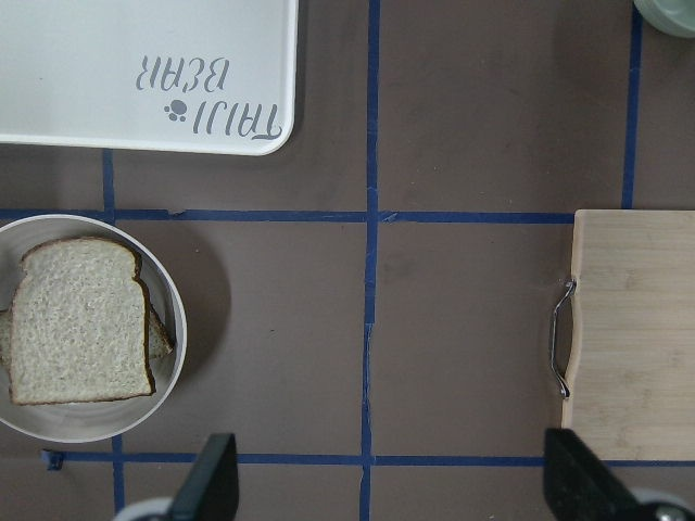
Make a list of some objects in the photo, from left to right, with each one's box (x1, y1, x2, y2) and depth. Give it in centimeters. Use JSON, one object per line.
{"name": "white bowl", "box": [0, 215, 187, 443], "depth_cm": 46.6}
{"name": "white tray", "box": [0, 0, 299, 155], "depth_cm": 45.3}
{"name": "bread slice", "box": [0, 304, 173, 373], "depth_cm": 45.6}
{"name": "bread slice", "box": [10, 238, 154, 405], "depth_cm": 42.9}
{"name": "wooden cutting board", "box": [563, 211, 695, 460], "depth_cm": 46.7}

